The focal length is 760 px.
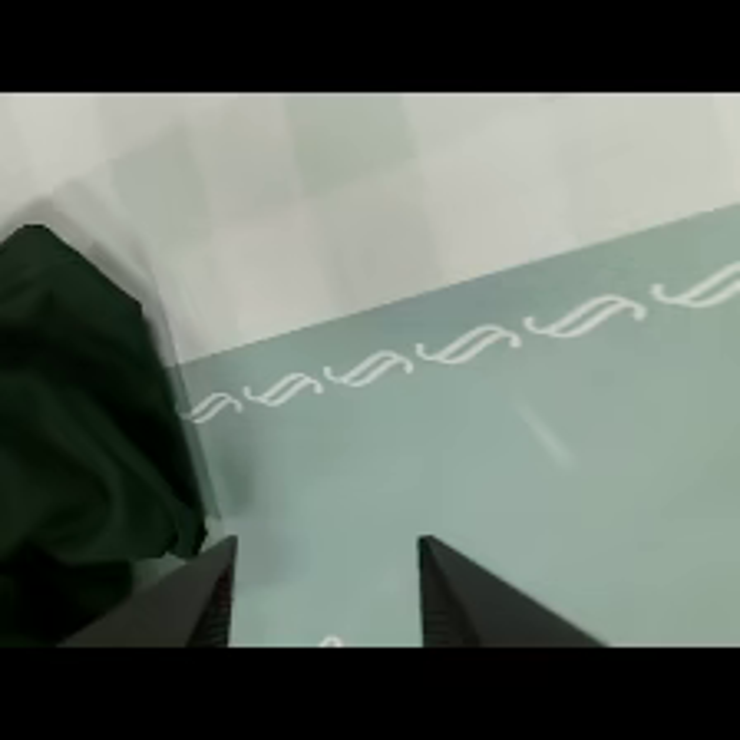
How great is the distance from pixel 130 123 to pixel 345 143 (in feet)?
0.298

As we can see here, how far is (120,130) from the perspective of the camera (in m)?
0.286

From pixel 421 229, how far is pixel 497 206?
0.081 ft

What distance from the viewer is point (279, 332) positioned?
0.889ft

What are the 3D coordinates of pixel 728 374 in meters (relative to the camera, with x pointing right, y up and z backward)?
(0.109, 0.010, -0.204)

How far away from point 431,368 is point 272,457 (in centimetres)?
7.4

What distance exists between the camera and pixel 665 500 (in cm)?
21.9

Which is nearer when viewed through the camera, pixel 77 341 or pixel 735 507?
pixel 735 507

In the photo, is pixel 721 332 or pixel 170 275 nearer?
pixel 721 332

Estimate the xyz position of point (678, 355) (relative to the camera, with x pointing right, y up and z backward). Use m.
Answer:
(0.098, 0.015, -0.209)

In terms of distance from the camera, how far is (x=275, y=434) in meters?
0.282

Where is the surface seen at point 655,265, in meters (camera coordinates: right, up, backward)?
(0.091, 0.040, -0.207)

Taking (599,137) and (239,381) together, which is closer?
(599,137)

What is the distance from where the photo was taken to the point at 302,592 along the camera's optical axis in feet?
0.964

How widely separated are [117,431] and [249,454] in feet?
0.171

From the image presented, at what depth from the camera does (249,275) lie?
0.272 metres

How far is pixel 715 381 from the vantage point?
0.676 ft

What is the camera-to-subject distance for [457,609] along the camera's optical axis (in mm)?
160

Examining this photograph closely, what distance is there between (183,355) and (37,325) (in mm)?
63

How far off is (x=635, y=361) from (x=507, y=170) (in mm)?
66

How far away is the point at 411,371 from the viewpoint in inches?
9.83
